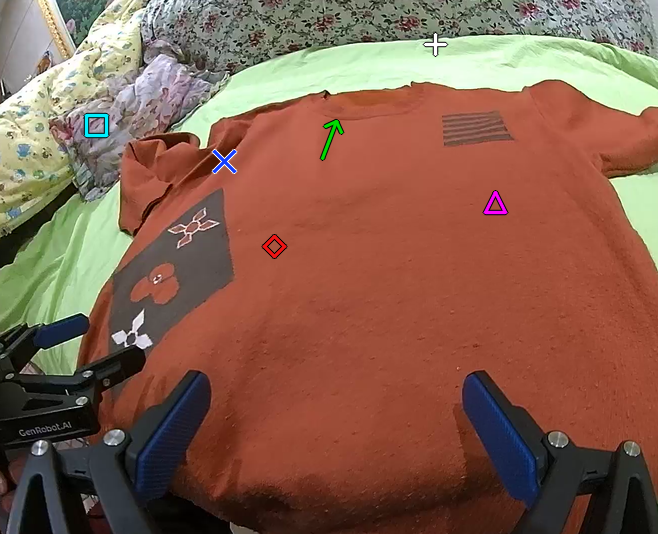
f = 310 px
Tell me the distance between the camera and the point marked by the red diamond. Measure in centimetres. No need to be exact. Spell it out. Twenty-three centimetres
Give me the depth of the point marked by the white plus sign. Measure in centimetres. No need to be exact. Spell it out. Forty-seven centimetres
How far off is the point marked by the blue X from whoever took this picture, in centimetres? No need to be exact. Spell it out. Thirty-five centimetres
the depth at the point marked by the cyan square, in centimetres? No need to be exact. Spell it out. Forty-nine centimetres
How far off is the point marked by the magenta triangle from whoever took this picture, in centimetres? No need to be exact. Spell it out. Twenty centimetres
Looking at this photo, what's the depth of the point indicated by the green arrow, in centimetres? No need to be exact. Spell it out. Thirty-seven centimetres
